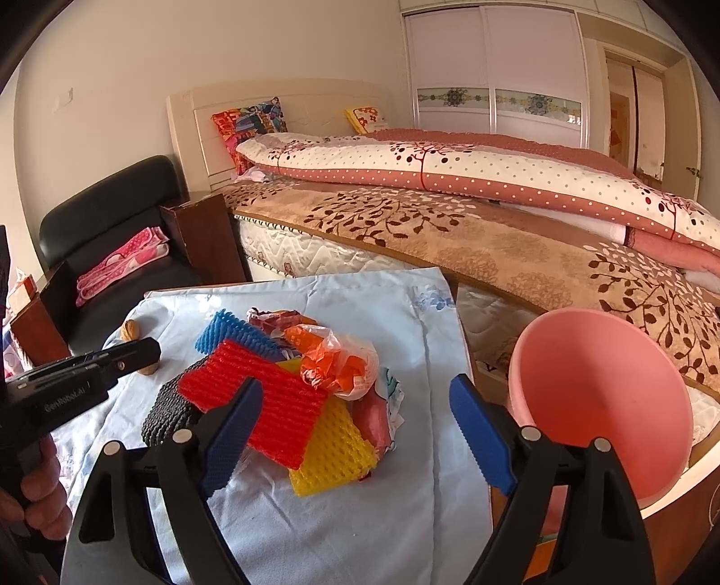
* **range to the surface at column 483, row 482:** 14.6 centimeters
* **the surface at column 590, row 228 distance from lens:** 41.1 centimeters
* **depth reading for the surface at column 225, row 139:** 110.8 centimeters
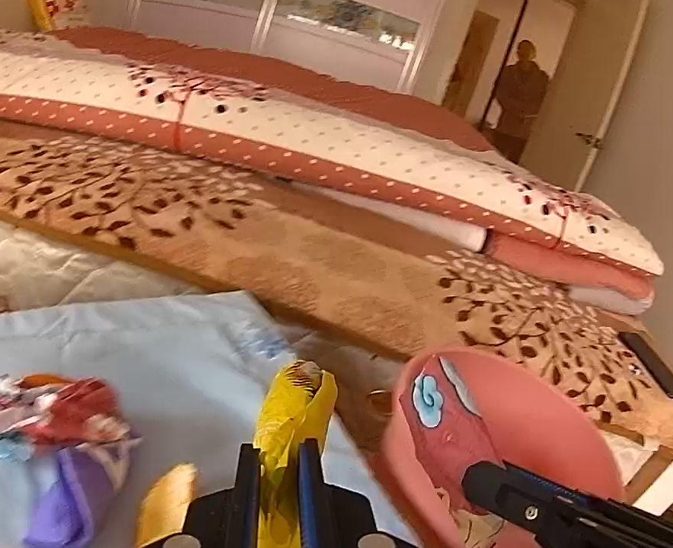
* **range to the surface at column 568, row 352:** 56.4 centimeters
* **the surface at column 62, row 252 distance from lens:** 49.6 centimeters
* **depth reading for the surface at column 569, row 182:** 258.9 centimeters
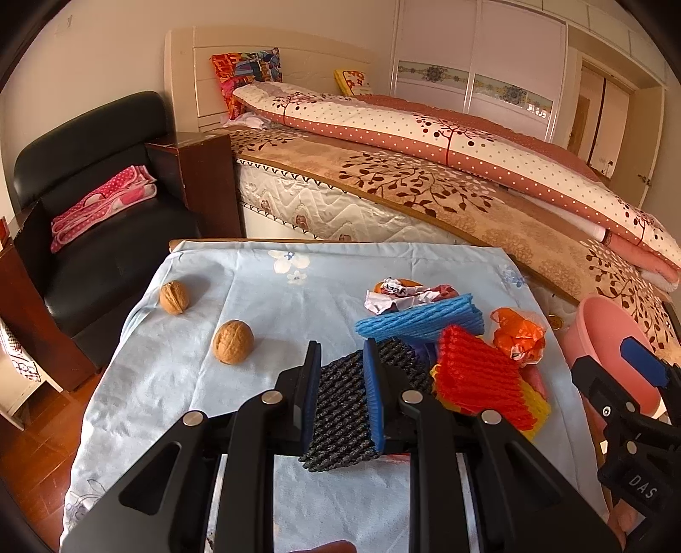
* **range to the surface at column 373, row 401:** 8.4 centimeters
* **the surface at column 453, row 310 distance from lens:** 15.7 centimeters
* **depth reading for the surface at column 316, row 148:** 68.8 centimeters
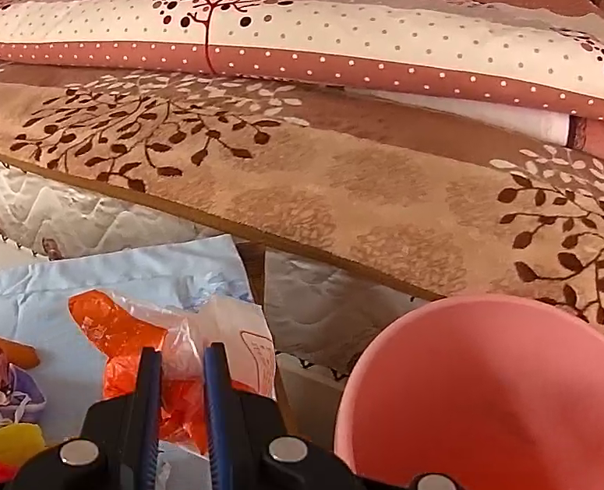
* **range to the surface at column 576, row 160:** 52.7 centimeters
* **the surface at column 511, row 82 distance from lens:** 51.3 centimeters
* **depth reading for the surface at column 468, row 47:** 51.7 centimeters
